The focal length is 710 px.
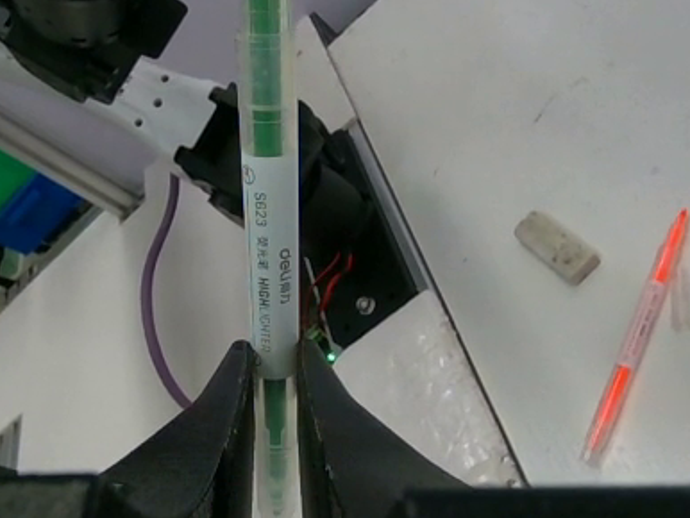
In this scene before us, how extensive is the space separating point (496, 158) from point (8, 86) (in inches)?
19.50

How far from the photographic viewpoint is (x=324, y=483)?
0.260 feet

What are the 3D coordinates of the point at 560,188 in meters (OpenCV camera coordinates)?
(0.133, -0.044, 0.450)

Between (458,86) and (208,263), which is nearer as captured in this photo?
(458,86)

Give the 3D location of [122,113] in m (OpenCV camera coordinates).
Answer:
(-0.145, -0.094, 0.444)

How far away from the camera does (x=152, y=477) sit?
0.076 metres

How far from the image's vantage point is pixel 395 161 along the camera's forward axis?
56.1 cm

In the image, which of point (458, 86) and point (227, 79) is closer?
point (458, 86)

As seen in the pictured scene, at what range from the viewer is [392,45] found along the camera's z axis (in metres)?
0.631

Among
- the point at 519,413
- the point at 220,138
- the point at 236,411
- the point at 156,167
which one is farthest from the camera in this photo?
the point at 156,167

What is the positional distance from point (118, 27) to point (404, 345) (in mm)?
277

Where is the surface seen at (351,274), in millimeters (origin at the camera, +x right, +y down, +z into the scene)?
(3, 11, 514)

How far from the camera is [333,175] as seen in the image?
0.507 m

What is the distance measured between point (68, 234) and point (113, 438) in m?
0.375

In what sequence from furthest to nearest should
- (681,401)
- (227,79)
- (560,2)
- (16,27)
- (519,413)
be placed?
(227,79) → (560,2) → (519,413) → (681,401) → (16,27)

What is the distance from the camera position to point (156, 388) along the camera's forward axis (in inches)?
24.74

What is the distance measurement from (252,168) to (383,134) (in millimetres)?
477

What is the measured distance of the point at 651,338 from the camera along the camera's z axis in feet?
1.225

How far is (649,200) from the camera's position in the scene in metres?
0.408

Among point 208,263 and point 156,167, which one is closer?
point 208,263

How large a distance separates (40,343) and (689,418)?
0.715m

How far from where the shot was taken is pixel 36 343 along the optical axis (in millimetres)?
831

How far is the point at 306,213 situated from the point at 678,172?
0.230m
